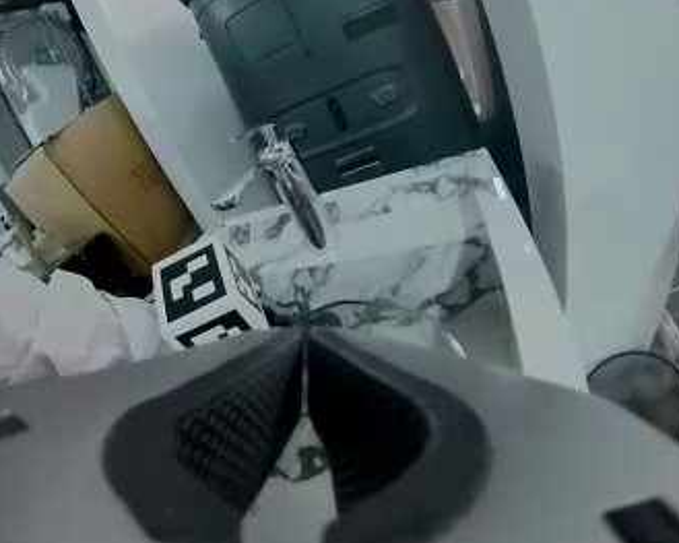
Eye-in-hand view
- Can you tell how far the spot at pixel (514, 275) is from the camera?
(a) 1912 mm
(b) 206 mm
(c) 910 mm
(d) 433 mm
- b
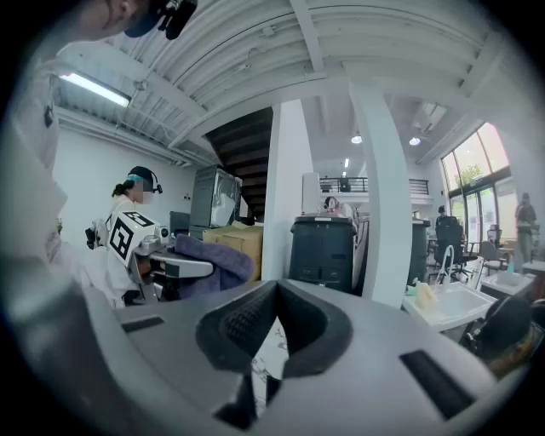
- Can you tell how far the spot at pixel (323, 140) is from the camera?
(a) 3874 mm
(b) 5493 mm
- a
